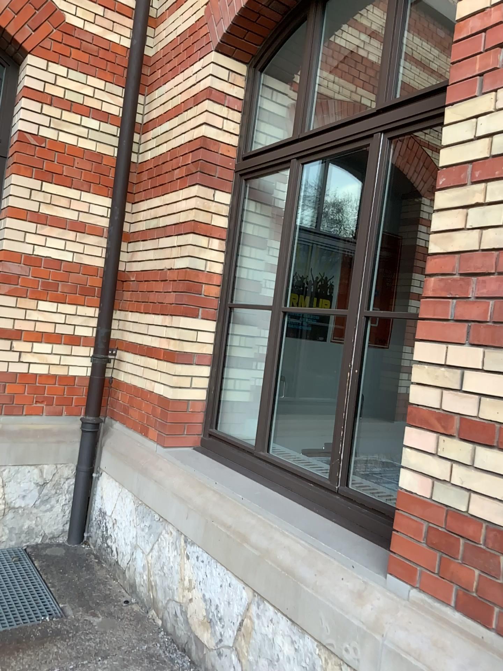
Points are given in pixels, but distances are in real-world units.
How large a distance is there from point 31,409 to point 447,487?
291cm

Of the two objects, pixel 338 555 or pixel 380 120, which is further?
pixel 380 120

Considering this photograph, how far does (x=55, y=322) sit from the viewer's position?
3.78 metres

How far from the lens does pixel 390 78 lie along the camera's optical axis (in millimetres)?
2438

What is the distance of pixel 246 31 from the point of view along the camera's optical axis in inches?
127

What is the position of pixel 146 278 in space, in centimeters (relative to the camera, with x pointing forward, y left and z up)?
(368, 69, 33)

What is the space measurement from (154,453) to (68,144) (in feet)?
7.07

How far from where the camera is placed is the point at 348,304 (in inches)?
98.0

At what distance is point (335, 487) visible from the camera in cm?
245

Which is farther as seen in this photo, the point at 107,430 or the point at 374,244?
the point at 107,430

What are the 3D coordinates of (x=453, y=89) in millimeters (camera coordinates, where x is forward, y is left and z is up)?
(1854, -674, 794)

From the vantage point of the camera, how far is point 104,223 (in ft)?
12.8

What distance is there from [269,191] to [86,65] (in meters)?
1.55

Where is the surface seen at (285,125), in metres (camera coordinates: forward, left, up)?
(3.61, -0.23, 1.31)

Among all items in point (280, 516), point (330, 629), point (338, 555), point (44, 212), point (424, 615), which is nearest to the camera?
point (424, 615)

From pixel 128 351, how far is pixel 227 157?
1415 mm

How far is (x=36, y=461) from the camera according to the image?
146 inches

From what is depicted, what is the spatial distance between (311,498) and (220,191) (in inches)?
72.4

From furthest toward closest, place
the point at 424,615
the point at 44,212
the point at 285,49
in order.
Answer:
the point at 44,212 → the point at 285,49 → the point at 424,615

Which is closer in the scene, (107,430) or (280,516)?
(280,516)

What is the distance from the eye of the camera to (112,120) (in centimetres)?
388

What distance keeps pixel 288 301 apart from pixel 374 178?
748mm

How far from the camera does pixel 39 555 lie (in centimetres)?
344
